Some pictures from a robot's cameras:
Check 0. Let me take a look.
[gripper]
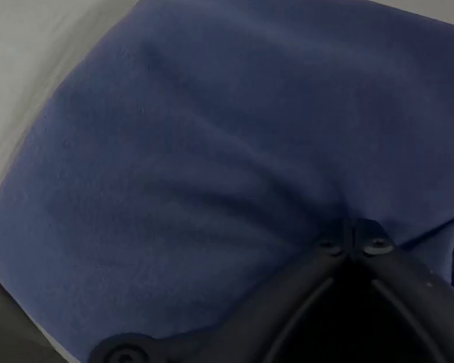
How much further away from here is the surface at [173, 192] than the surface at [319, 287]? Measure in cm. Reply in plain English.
4.6cm more distance.
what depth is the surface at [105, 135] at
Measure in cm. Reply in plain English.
That's 13.9cm.
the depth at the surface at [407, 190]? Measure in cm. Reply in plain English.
9.9cm or so.
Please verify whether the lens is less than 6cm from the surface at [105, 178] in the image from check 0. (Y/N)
N
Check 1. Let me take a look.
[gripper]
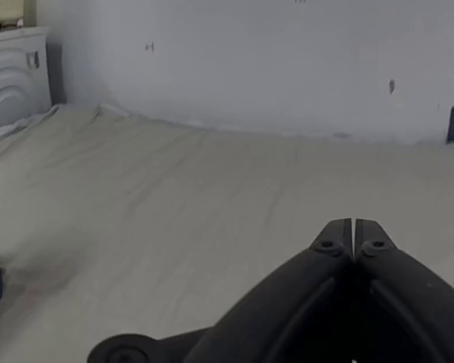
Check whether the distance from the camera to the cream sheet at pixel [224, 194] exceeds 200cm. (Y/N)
N
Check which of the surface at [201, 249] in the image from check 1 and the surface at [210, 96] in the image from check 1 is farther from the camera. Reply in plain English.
The surface at [210, 96] in the image from check 1 is deeper.
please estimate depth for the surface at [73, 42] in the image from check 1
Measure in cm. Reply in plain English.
Looks like 152.6cm.
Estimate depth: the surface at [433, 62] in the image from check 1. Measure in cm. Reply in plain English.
The surface at [433, 62] in the image from check 1 sits about 88.1cm away.
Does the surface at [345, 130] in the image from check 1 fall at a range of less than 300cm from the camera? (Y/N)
Y
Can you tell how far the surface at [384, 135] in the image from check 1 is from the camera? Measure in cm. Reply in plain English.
Looks like 106.6cm.
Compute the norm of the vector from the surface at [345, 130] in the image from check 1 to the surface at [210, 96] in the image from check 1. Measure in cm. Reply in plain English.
Just about 54.1cm.
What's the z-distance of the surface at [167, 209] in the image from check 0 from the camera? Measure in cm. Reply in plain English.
Estimated at 12.5cm.
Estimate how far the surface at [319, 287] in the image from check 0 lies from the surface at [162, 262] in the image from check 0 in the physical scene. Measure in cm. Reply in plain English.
Around 6.2cm.
